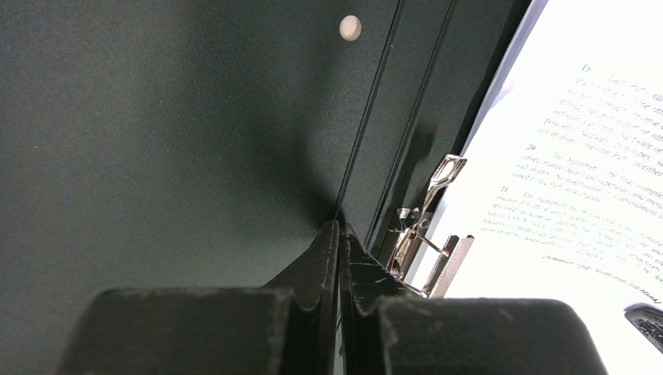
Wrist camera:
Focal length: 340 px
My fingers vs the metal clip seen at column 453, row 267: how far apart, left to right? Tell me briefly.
Probably 5.1 cm to the right.
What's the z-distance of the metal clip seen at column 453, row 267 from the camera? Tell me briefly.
About 14.8 cm.
